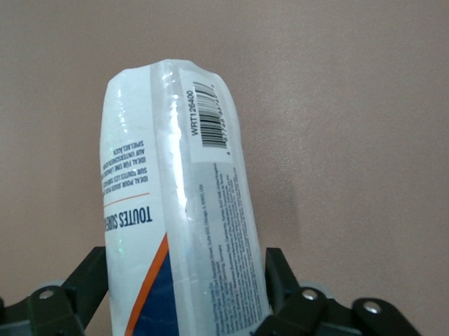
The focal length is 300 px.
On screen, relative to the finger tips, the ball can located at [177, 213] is higher.
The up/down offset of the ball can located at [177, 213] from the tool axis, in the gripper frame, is 4.6 centimeters up.
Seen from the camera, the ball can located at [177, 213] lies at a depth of 10.7 centimeters.
